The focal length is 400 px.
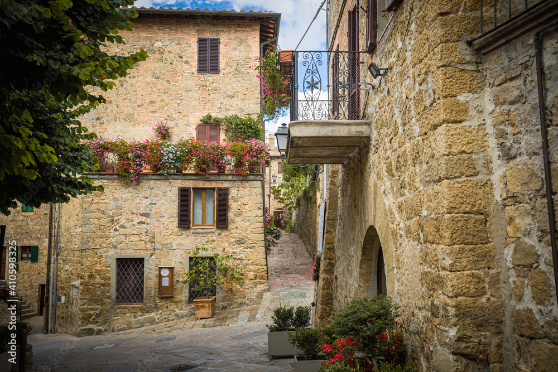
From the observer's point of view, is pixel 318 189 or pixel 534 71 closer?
pixel 534 71

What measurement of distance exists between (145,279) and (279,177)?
2220 centimetres

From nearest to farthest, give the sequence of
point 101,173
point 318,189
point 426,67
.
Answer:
1. point 426,67
2. point 101,173
3. point 318,189

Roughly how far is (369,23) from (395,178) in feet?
6.80

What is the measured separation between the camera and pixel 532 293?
2.45m

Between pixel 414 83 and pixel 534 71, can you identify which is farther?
pixel 414 83

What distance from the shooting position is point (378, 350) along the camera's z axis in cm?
339

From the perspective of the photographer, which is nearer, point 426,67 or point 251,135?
point 426,67

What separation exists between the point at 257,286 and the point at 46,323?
737 centimetres

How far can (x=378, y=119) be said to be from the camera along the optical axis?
4.39 metres

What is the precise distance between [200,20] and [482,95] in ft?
45.9

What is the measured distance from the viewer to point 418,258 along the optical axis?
3203 millimetres

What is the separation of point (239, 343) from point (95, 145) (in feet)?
27.3

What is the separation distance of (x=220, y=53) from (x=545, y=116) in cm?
1389

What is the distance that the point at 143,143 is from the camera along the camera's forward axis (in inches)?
512

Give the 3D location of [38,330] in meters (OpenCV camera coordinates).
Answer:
(-9.03, 5.42, 14.95)

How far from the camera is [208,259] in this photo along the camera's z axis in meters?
12.8

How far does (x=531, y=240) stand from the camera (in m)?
2.47

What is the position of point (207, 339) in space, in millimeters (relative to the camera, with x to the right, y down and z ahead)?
(-1632, 3493, 9070)

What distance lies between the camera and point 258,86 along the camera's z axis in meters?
14.9

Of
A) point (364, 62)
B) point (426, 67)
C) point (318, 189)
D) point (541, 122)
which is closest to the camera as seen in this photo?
point (541, 122)

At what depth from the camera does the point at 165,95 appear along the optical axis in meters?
14.7

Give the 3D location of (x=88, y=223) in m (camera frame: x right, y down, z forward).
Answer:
(-6.01, 1.20, 12.58)
